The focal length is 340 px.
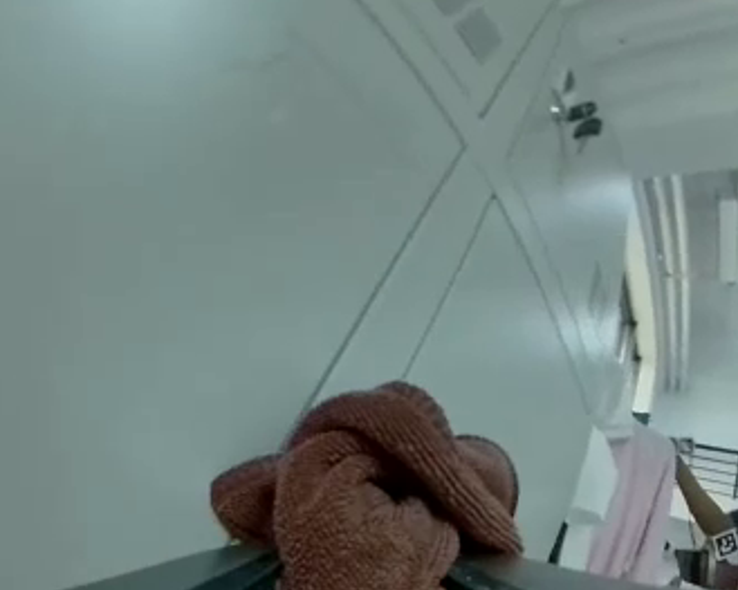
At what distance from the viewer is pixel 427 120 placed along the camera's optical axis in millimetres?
153

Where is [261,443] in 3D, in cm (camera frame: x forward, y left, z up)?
(8.9, 3.2, -4.3)

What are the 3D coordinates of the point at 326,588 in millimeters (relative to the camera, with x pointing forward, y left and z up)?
(57, 9, -64)

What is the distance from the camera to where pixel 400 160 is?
0.454ft

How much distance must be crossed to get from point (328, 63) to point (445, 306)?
0.106 meters

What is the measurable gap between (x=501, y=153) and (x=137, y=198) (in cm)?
19.0

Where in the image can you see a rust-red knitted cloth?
(371, 523)

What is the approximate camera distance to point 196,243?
0.277 ft

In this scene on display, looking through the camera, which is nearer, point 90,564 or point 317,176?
point 90,564

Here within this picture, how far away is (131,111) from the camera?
76 millimetres

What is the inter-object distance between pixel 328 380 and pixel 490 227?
0.124m

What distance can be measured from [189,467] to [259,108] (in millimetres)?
107

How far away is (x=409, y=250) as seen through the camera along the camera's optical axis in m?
0.136

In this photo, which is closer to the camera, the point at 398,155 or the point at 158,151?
the point at 158,151

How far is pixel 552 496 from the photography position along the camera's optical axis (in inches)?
9.29

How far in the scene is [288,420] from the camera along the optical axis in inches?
3.78

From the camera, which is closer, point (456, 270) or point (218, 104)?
point (218, 104)

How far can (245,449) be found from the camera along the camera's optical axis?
0.086 meters
